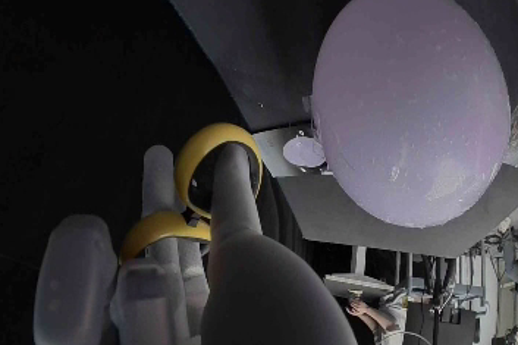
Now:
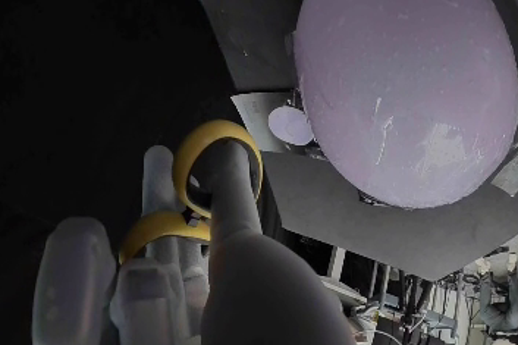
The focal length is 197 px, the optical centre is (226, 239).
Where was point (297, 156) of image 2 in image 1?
[311, 176]
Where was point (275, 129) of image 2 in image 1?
[289, 157]
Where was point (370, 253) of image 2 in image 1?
[390, 245]
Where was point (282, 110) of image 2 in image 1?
[295, 141]
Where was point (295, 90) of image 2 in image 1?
[306, 122]
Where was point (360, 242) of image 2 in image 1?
[379, 239]
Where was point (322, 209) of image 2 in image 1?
[340, 216]
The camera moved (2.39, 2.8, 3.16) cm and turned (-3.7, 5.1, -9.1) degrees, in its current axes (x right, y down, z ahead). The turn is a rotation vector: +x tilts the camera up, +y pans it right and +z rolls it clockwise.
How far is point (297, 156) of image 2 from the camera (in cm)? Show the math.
Same point in image 1: (311, 176)
Lens distortion: too large to triangulate
Estimated depth: about 38.6 cm
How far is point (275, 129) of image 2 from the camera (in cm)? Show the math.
Same point in image 1: (289, 157)
Lens distortion: too large to triangulate
Estimated depth: about 32.7 cm
